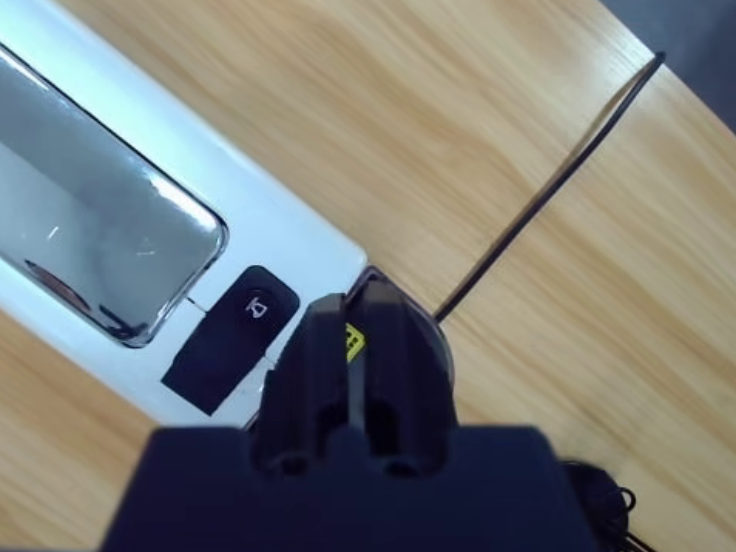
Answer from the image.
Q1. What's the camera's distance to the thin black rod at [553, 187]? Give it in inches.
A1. 15.4 in.

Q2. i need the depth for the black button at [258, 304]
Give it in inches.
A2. The black button at [258, 304] sits about 5.5 in away.

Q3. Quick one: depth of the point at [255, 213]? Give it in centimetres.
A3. It's 15.0 cm away.

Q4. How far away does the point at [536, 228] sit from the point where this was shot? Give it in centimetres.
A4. The point at [536, 228] sits about 39.0 cm away.

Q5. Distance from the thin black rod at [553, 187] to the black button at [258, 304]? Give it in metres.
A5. That's roughly 0.322 m.

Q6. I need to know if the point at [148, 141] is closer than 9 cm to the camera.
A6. no

